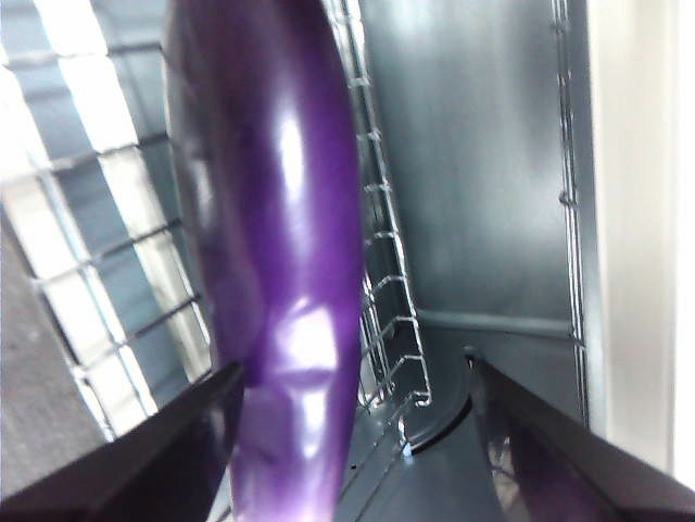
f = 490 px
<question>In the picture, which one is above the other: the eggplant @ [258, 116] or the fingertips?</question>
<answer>the eggplant @ [258, 116]</answer>
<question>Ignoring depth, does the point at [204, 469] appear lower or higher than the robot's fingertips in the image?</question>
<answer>lower</answer>
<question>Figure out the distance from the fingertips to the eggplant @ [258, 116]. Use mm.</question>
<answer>around 66mm</answer>
